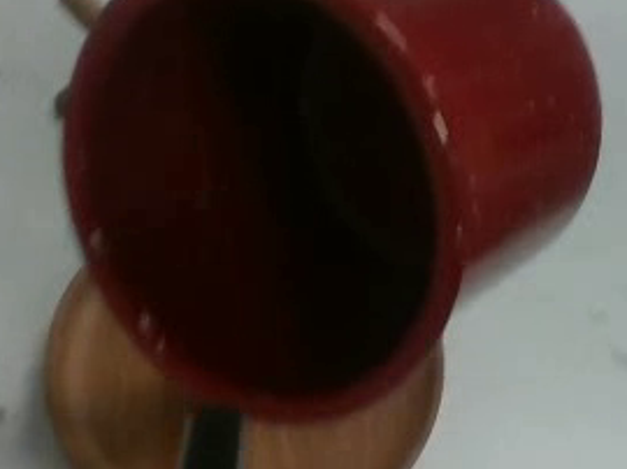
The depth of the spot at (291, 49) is 36.0 cm.
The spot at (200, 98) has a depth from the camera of 34.1 cm.
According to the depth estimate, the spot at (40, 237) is 58.7 cm from the camera.
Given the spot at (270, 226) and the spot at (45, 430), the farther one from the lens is the spot at (45, 430).
